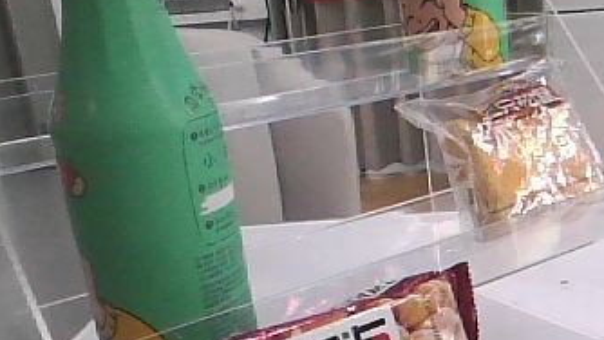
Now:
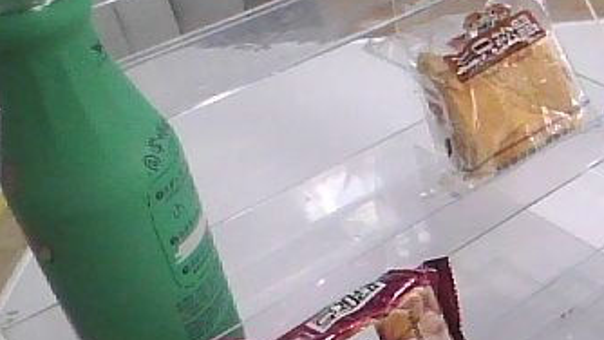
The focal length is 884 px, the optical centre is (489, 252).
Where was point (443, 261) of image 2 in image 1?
[463, 266]
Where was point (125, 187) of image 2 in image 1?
[163, 118]
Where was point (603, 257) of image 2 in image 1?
out of view
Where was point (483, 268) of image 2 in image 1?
out of view
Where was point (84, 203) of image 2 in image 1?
[123, 127]
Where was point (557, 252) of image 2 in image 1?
out of view
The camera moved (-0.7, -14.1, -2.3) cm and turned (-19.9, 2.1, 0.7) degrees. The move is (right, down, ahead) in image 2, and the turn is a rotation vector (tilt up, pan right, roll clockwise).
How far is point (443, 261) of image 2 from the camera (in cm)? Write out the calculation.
In image 1: (463, 266)
Lens distortion: small
Corrected for the turn = (463, 266) rotated by (19.9, -2.1, -0.7) degrees = (426, -52)
Shift in y = -52 - 261 = -313 px
Pixels from centre = -52 - 252 = -304 px
Depth = (focal length · move down - pixels from centre · move ahead) / shift = (884 · (-14.1) - (-304) · (-2.3)) / (-313) = (-12464.4 - 699.2) / (-313) = -13163.6 / (-313) = 42.1 cm
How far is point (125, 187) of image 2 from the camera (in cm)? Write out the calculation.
In image 1: (163, 118)
Lens distortion: small
Corrected for the turn = (163, 118) rotated by (19.9, -2.1, -0.7) degrees = (78, -228)
Shift in y = -228 - 187 = -415 px
Pixels from centre = -228 - 252 = -480 px
Depth = (focal length · move down - pixels from centre · move ahead) / shift = (884 · (-14.1) - (-480) · (-2.3)) / (-415) = (-12464.4 - 1104) / (-415) = -13568.4 / (-415) = 32.7 cm
